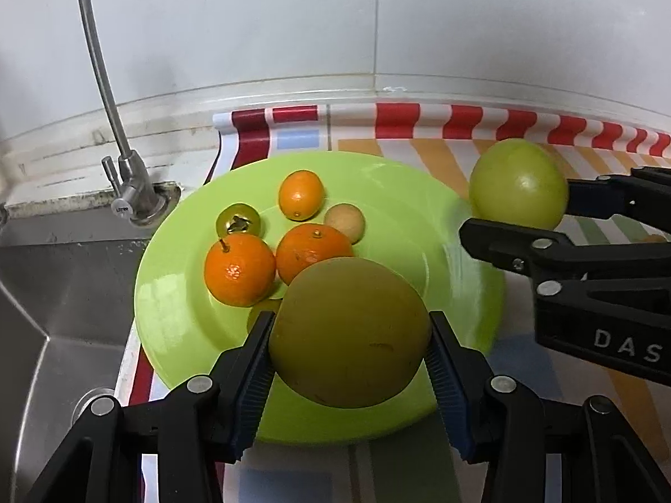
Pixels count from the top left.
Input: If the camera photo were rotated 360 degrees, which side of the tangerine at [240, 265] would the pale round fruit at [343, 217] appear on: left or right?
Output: Right.
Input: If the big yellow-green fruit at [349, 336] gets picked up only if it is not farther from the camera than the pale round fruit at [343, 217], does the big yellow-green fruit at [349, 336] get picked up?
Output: Yes.
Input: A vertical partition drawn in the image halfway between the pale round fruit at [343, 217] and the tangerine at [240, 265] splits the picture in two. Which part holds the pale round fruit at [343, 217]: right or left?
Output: Right.
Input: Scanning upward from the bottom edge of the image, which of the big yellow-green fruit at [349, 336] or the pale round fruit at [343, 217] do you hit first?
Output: The big yellow-green fruit.
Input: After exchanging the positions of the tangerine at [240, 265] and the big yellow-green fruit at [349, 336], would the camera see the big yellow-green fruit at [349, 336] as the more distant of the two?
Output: Yes.
